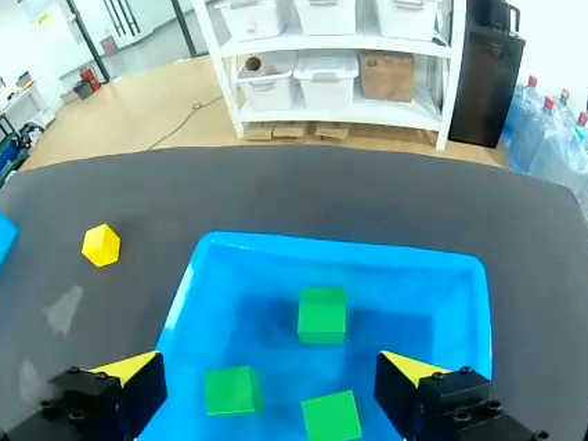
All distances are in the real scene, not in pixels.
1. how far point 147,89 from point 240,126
It comes to 70.8 in.
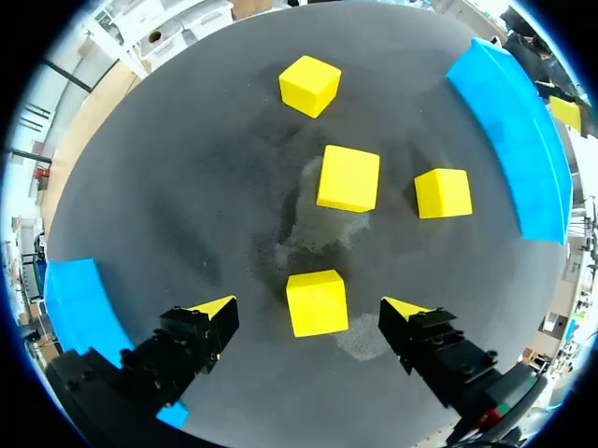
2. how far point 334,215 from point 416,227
It comes to 2.4 in.
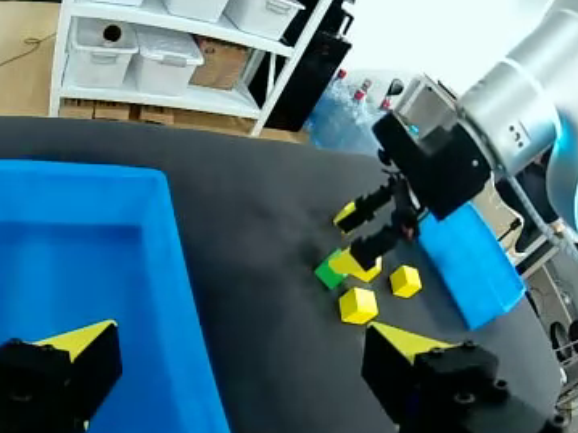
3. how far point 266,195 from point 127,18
It comes to 45.3 in.
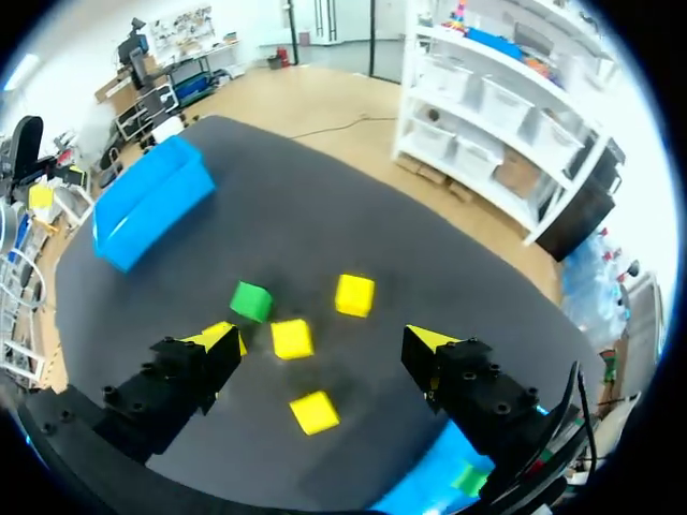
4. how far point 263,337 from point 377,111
It comes to 87.0 in.
